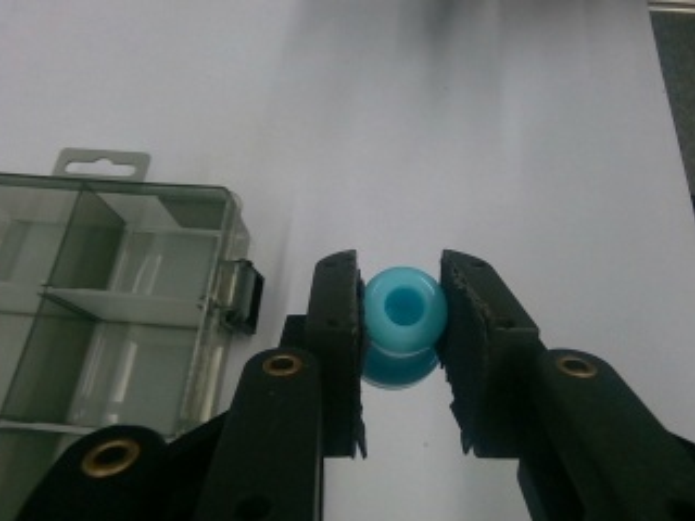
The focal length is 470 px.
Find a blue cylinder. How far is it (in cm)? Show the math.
Location: (405, 298)
Edges: (403, 388), (407, 268)
Apparent size = √((407 - 403)² + (388 - 268)²) = 120 px
Real size ≈ 2.5 cm
Distance from the camera = focal length × real size / apparent size = 470 × 2.5 / 120 = 9.8 cm
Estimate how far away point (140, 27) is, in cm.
29.0
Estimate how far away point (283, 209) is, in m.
0.238
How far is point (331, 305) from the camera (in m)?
0.084
